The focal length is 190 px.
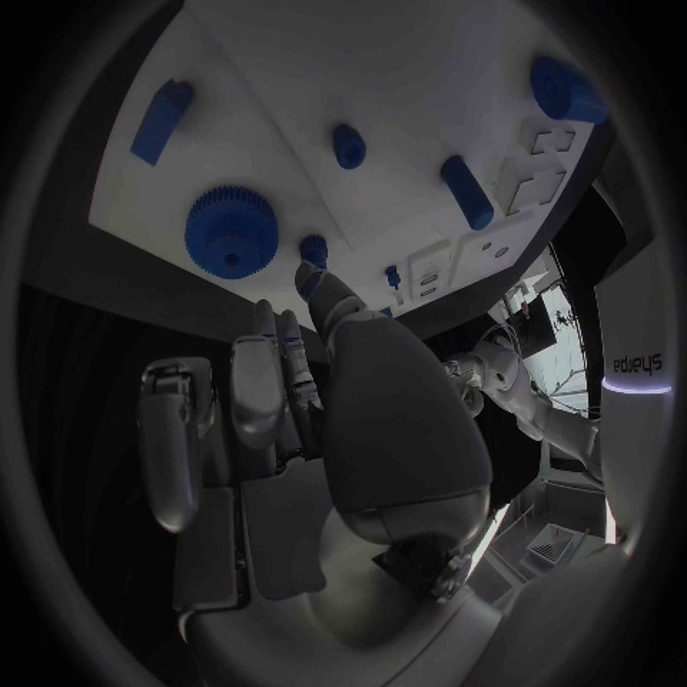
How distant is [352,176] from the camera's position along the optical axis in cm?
9.2

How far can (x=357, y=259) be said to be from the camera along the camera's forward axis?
182 mm

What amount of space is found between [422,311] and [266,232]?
1.172 feet

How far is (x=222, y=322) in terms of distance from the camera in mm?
215

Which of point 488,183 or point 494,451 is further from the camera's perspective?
point 494,451

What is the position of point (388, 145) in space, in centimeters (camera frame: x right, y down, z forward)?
(2.6, -8.2, 7.8)

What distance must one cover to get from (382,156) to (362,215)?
3.8 cm

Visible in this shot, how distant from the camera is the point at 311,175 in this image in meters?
0.085

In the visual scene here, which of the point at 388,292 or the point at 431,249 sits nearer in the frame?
the point at 431,249

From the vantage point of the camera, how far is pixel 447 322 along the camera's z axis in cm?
55.3

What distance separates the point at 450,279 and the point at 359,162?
255 millimetres

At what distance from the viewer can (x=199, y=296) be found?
16.0 centimetres

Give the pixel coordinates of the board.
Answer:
[286, 100]

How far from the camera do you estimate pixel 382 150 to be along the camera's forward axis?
0.263 feet

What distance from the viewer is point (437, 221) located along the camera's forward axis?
154 millimetres

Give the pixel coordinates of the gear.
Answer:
[232, 231]

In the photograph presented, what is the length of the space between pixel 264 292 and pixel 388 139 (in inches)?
6.21

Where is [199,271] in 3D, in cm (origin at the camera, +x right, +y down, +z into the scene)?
(-11.7, -4.8, 13.1)
